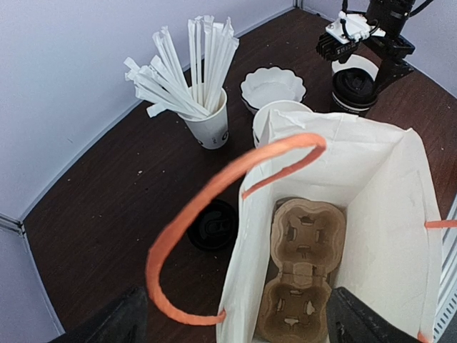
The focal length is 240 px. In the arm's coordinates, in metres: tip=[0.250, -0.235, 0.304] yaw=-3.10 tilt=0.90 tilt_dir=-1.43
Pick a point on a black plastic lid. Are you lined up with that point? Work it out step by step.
Black plastic lid: at (213, 230)
Spot straight below the gripper: (259, 296)
Offset right in the image ≈ -0.078 m
Offset up in the image ≈ 0.109 m
Image right, in the arm's axes = (cos(yaw), sin(yaw)) = (cos(-3.10), sin(-3.10)) = (-0.999, -0.042)
Image up, in the arm's axes = (-sin(yaw), cos(yaw)) = (0.042, -0.999)
Move = offset right × image right + offset up × image up = -0.078 × (-0.999, -0.042) + 0.109 × (0.042, -0.999) = (0.083, -0.106) m
Goal = tip + move = (0.250, -0.235) + (0.083, -0.106) = (0.333, -0.341) m
Distance to move = √(0.083² + (-0.106)²) = 0.135 m
Lined up (within 0.02 m)? 0.135 ≥ 0.02, so no
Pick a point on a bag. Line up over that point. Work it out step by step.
Bag: at (372, 171)
Spot straight below the gripper: (259, 296)
Offset right in the image ≈ 0.123 m
Offset up in the image ≈ 0.109 m
Image right, in the arm's axes = (cos(yaw), sin(yaw)) = (cos(-3.10), sin(-3.10)) = (-0.999, -0.042)
Image up, in the arm's axes = (-sin(yaw), cos(yaw)) = (0.042, -0.999)
Move = offset right × image right + offset up × image up = 0.123 × (-0.999, -0.042) + 0.109 × (0.042, -0.999) = (-0.118, -0.114) m
Goal = tip + move = (0.250, -0.235) + (-0.118, -0.114) = (0.132, -0.349) m
Distance to move = √((-0.118)² + (-0.114)²) = 0.164 m
Lined up to begin with (within 0.02 m)? 0.164 ≥ 0.02, so no
